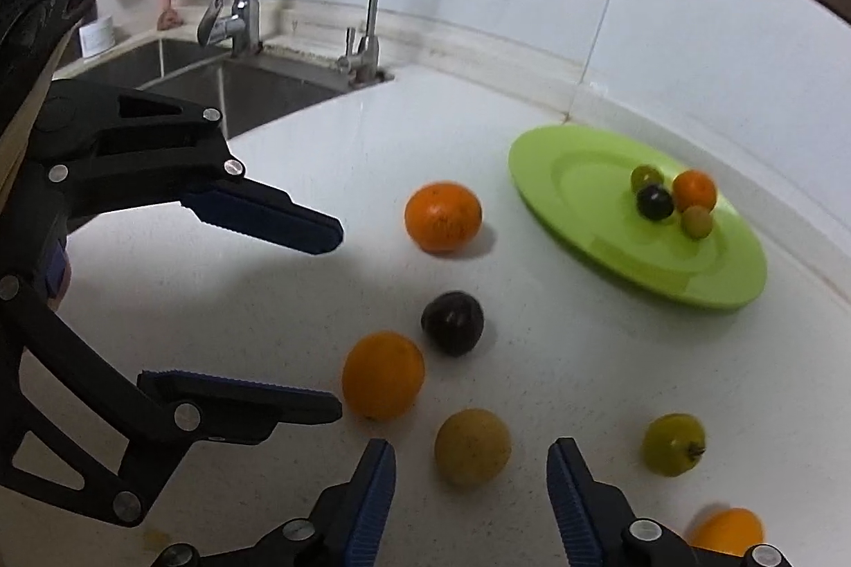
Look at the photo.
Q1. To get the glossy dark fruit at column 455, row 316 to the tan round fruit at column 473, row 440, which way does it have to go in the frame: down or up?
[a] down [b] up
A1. [a] down

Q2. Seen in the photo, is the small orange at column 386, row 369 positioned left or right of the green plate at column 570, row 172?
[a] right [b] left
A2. [b] left

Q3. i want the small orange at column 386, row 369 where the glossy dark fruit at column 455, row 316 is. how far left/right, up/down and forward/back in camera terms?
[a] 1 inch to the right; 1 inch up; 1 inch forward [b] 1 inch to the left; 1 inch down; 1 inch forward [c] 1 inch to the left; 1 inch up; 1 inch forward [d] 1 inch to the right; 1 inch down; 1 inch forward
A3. [a] 1 inch to the right; 1 inch up; 1 inch forward

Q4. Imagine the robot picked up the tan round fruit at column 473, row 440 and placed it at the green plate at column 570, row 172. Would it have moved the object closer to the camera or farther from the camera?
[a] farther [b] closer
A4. [a] farther

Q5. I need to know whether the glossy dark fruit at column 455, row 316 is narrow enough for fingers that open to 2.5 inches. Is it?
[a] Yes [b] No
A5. [a] Yes

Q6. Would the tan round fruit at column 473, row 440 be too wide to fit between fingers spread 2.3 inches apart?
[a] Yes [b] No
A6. [b] No

